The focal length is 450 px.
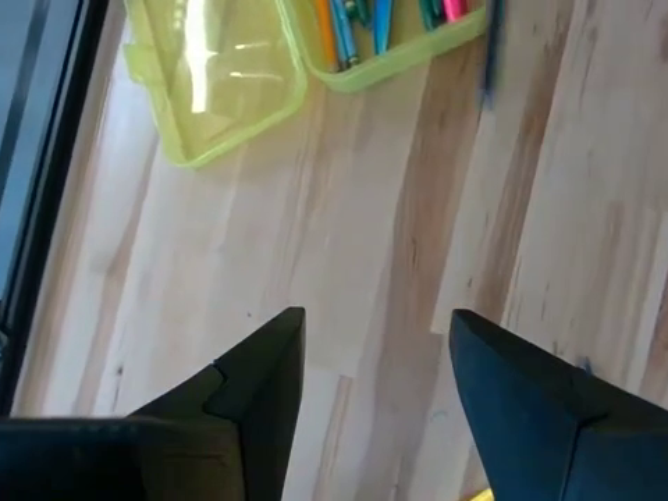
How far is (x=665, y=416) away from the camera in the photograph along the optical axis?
61 mm

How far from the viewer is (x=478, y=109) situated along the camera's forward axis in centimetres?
31.8

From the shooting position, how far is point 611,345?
0.28 metres

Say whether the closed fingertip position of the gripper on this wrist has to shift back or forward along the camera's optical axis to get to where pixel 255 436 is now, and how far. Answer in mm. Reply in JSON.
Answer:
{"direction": "back", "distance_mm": 44}

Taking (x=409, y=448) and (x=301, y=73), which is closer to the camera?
(x=409, y=448)

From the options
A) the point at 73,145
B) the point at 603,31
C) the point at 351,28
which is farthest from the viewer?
the point at 73,145

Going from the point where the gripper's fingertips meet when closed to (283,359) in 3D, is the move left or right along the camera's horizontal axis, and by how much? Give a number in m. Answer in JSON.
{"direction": "left", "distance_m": 0.021}

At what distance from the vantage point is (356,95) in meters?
0.35

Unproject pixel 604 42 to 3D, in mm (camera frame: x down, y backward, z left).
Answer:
(-140, -297, -182)

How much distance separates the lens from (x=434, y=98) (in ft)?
1.08

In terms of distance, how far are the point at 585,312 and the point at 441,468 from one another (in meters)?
0.14

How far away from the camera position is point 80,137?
430 millimetres

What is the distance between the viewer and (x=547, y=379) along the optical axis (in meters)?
0.07

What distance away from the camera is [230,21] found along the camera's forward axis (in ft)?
1.29

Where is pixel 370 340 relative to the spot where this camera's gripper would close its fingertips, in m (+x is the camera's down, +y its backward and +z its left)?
(0.045, -0.216, -0.014)

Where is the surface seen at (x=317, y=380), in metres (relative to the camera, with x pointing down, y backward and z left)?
(0.096, -0.334, 0.012)

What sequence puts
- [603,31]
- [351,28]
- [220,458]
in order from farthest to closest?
[351,28] → [603,31] → [220,458]

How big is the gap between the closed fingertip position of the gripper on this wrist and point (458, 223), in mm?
222

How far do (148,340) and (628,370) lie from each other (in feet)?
1.17

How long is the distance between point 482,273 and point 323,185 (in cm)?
13.5

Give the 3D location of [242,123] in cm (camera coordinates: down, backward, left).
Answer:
(-10.6, -37.8, 7.6)

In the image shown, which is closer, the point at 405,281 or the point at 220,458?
the point at 220,458

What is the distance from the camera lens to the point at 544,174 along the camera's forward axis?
0.30 meters

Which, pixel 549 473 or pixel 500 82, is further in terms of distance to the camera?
pixel 500 82

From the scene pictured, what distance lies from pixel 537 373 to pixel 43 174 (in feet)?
1.54

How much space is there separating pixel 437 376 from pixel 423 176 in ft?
0.47
